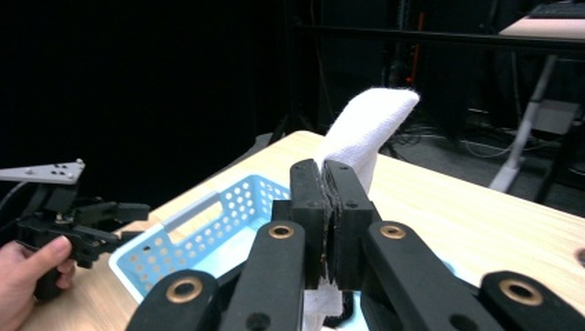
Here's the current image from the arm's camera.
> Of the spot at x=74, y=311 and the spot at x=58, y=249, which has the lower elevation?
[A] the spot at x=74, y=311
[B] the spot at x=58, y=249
[A]
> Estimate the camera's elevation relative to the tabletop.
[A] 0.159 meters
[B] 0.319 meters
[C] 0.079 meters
[B]
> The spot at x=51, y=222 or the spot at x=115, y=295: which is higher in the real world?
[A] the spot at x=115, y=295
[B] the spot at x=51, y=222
[B]
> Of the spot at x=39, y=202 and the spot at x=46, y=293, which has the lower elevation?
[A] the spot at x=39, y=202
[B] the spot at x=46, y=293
[B]
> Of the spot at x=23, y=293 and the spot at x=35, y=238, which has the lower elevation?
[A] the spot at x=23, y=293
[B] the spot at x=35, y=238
[A]
